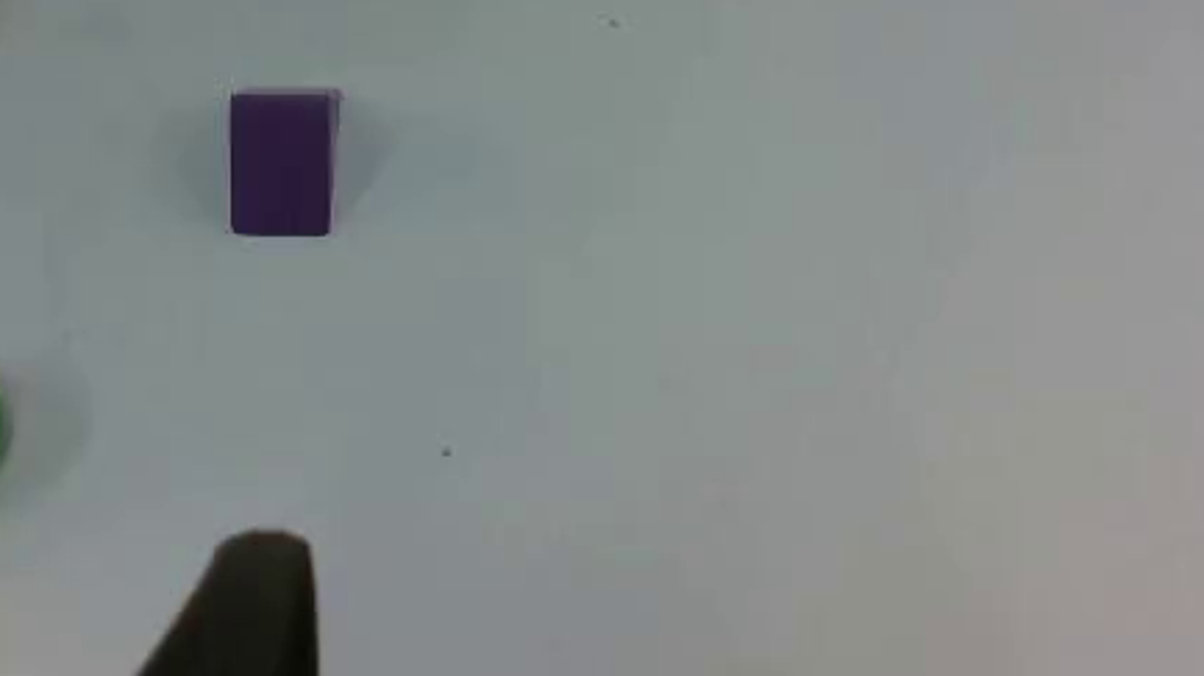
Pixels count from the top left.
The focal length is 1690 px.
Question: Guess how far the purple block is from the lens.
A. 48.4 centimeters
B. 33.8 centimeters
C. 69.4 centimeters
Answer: A

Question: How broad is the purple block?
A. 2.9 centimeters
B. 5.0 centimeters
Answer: A

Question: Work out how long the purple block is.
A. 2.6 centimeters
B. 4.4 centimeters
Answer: B

